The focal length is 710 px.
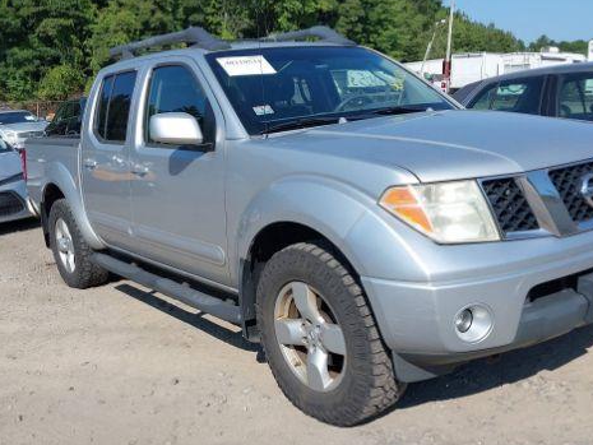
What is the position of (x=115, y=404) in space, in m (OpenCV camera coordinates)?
(-0.99, 1.00, 3.88)

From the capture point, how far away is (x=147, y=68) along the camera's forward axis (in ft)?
15.6

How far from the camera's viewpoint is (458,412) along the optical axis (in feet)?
11.7

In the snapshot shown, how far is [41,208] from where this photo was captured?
21.4 ft

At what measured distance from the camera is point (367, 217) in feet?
9.77

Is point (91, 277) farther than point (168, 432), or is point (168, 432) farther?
point (91, 277)

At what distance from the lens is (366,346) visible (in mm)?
3099

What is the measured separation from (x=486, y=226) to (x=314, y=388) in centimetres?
117

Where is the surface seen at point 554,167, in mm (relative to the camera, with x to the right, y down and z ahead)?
(1103, -236, 3115)

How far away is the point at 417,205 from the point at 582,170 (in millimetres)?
884

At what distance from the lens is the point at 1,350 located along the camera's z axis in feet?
15.7

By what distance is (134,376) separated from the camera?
13.9ft

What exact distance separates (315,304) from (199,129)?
1171 mm

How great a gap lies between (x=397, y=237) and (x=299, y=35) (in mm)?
2642

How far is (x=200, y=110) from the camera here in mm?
4121

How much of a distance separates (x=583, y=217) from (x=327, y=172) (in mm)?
1137

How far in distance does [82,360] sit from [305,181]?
85.3 inches

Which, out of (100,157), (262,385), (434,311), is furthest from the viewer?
(100,157)

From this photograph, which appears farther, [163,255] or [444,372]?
[163,255]

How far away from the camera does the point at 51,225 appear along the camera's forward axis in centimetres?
623

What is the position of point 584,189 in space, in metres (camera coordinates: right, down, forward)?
(1.26, -0.15, 3.20)

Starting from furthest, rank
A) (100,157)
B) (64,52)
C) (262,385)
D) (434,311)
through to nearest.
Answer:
1. (64,52)
2. (100,157)
3. (262,385)
4. (434,311)

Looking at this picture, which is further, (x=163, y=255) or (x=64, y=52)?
(x=64, y=52)
